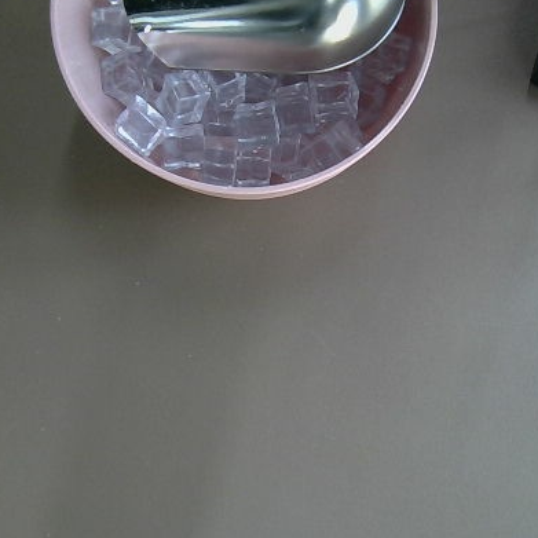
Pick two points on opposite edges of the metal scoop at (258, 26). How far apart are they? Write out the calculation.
Real size ≈ 14.1 cm
Edges: (134, 26), (394, 26)
Apparent size = 394 - 134 = 260 px
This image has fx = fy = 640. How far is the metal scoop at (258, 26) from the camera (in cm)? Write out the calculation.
Depth = focal length × real size / apparent size = 640 × 14.1 / 260 = 34.7 cm
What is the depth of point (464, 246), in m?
0.414
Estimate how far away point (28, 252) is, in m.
0.409
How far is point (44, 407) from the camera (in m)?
0.399
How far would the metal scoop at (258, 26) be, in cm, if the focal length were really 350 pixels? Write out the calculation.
Depth = focal length × real size / apparent size = 350 × 14.1 / 260 = 19.0 cm
